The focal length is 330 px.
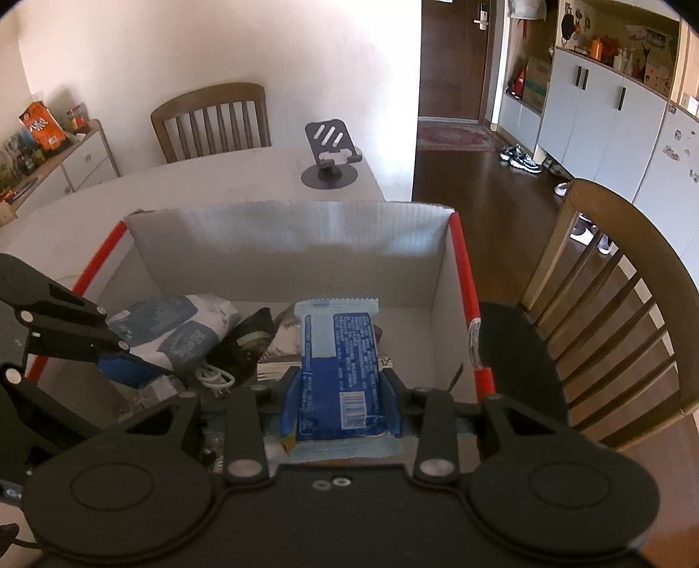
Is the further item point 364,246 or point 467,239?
point 467,239

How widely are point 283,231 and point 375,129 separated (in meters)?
1.09

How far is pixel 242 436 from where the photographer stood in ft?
0.22

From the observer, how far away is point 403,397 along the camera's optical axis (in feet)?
0.34

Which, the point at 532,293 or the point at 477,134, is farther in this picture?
the point at 477,134

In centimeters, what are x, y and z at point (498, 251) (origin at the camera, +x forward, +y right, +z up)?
(143.8, 75.2, 23.0)

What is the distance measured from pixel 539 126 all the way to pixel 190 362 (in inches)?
100.60

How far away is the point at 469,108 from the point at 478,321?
120.73 inches

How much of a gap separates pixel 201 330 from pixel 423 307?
0.19 meters

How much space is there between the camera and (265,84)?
96.4 cm

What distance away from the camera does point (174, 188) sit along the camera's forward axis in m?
0.47

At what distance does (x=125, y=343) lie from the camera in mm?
148

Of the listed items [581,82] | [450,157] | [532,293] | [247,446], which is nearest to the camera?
[247,446]

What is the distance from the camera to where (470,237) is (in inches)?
59.29

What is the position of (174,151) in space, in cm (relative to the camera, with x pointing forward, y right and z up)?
(105.0, -65.4, 57.3)

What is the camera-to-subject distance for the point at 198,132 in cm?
104.3

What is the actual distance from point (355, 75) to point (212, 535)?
49.31 inches

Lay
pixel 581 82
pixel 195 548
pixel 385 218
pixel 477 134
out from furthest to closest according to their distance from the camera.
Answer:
pixel 477 134 → pixel 581 82 → pixel 385 218 → pixel 195 548

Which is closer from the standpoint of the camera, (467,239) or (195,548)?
(195,548)

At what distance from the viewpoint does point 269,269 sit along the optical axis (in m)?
0.27

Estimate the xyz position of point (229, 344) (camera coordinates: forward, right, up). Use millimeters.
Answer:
(238, -87, -34)

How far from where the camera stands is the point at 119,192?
499mm

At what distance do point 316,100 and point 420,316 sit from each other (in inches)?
42.07
